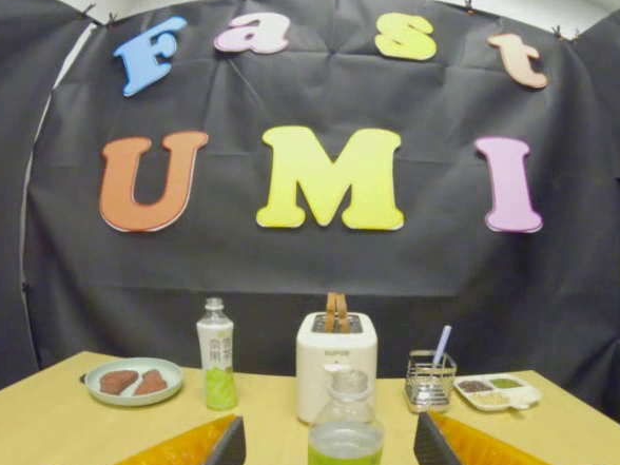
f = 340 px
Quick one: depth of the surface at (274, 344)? 76.0 cm
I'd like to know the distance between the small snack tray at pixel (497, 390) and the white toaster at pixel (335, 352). 37.6 cm
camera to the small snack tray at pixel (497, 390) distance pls 53.2 cm
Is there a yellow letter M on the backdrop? Yes, there is a yellow letter M on the backdrop.
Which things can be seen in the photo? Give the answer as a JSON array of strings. ["table", "plate with brown meat-like pieces", "bottle with green and white label", "clear bottle with green lower part", "white toaster with bread", "wire basket", "white divided dish", "black cloth backdrop", "colourful letters", "gripper fingers"]
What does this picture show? A robot gripper's view of a wooden table with bottles, a toaster, a plate of meat-like pieces, a wire basket and a divided dish, in front of a black cloth backdrop with colourful letters.
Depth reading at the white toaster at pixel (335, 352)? 46.8 cm
